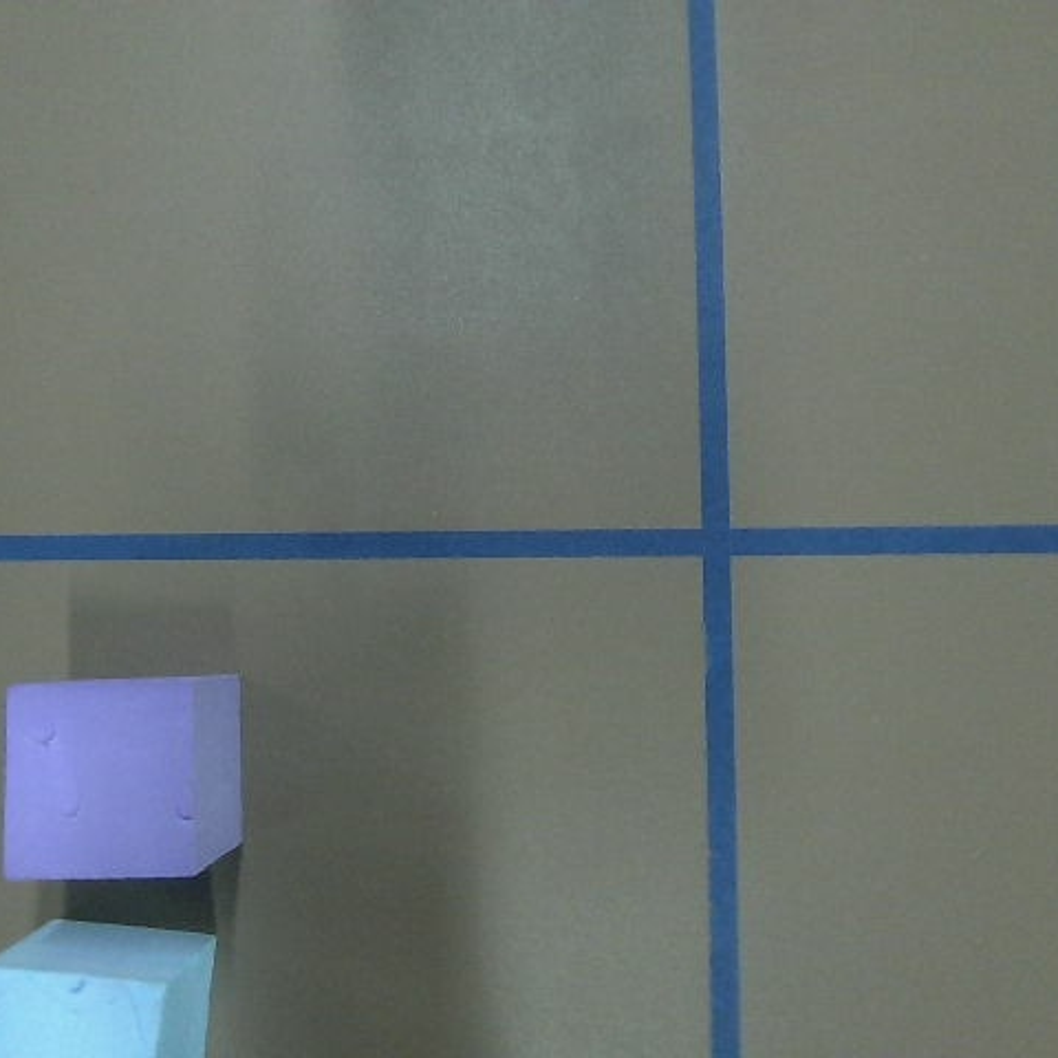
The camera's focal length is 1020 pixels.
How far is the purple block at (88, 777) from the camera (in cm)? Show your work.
Real size ~ 7.8 cm
Edge pixels: (8, 779), (239, 775)
Apparent size = sqrt((239 - 8)**2 + (779 - 775)**2) = 231 px
Distance from the camera = focal length * real size / apparent size = 1020 * 7.8 / 231 = 34.4 cm
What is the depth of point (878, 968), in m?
0.351
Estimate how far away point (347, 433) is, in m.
0.387
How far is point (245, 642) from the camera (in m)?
0.381
